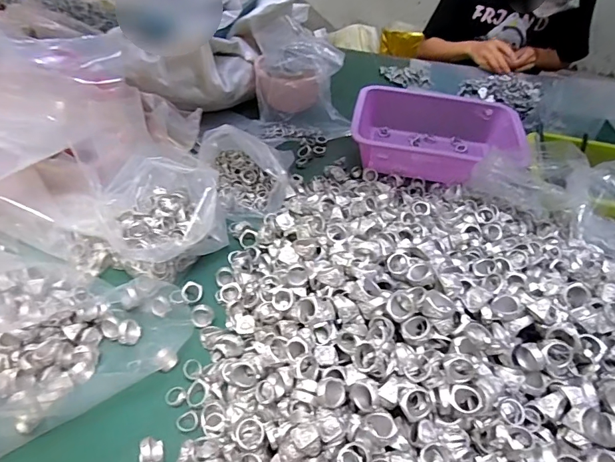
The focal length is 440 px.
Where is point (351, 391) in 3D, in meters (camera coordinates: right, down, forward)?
(0.039, 0.144, 0.389)

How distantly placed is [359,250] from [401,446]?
196mm

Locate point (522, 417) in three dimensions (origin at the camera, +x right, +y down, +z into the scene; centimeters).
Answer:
(18.8, 16.3, 37.7)

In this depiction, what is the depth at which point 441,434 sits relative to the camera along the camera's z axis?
0.369 m

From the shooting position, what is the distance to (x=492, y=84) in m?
1.033

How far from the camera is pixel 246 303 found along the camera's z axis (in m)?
0.540

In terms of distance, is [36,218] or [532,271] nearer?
[532,271]

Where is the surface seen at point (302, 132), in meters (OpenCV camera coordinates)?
(-0.010, -0.196, 0.879)

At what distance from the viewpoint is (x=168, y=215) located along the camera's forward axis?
1.811ft

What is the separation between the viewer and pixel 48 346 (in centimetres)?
46.5

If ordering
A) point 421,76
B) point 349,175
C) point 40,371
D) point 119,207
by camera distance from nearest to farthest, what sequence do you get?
point 40,371, point 119,207, point 349,175, point 421,76

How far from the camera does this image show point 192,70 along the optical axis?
854mm

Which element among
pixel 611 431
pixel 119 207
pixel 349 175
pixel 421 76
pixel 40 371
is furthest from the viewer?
pixel 421 76

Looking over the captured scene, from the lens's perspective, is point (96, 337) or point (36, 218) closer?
point (96, 337)

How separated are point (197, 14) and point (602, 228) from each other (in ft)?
2.514

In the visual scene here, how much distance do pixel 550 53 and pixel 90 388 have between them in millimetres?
1519

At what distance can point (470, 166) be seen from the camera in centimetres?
71.5

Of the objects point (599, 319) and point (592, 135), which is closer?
point (599, 319)

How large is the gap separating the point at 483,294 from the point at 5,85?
0.737m

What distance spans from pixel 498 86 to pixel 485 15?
39.7cm

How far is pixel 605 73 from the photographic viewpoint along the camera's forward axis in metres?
2.115

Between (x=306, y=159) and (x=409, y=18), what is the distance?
1.613 metres

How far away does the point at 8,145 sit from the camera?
0.582 m
